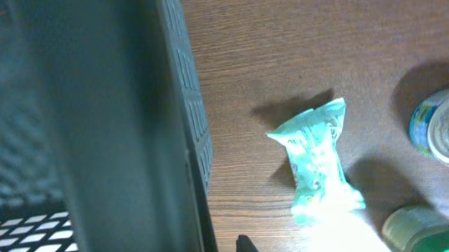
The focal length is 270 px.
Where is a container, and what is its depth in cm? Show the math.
Pixel: (441, 120)
Opposite edges: (441, 91), (441, 161)
Size in the image = 161 - 91 = 70 px
Actual size ≈ 6.8 cm
Distance = focal length × actual size / size in the image = 270 × 6.8 / 70 = 26.2 cm
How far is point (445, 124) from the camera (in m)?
0.25
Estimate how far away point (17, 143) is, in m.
0.36
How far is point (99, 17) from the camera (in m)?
0.05
